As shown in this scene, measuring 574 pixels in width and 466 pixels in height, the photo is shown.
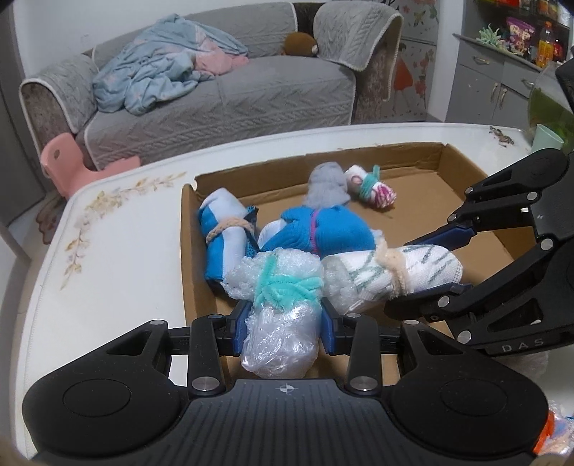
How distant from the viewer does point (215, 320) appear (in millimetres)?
109

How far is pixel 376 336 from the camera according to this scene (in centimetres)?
8.7

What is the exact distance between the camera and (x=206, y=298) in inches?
7.13

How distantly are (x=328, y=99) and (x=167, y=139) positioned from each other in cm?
67.2

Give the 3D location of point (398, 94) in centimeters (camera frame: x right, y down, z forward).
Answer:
(65.8, -87.6, 130.6)

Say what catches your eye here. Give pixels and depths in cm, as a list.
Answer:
- rumpled blue blanket [157, 72]: 82.6 cm
- grey sofa [229, 89]: 90.6 cm
- tabletop [118, 222]: 28.5 cm
- grey cabinet [492, 85]: 89.7 cm

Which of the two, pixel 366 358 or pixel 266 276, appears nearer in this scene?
pixel 366 358

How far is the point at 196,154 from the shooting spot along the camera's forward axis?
375mm

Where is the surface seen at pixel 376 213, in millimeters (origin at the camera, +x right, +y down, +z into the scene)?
(94, -32, 269)

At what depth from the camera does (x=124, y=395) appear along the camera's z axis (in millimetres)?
47

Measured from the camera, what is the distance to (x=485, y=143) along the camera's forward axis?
1.336 feet

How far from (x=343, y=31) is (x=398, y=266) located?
1220mm

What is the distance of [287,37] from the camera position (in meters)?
1.171

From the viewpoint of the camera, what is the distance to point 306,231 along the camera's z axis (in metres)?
0.192

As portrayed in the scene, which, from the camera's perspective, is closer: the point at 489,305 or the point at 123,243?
the point at 489,305

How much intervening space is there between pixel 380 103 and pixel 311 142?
101.9 centimetres

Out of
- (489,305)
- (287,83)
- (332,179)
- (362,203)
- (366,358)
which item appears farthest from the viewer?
(287,83)

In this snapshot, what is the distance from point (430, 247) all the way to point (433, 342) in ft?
0.306
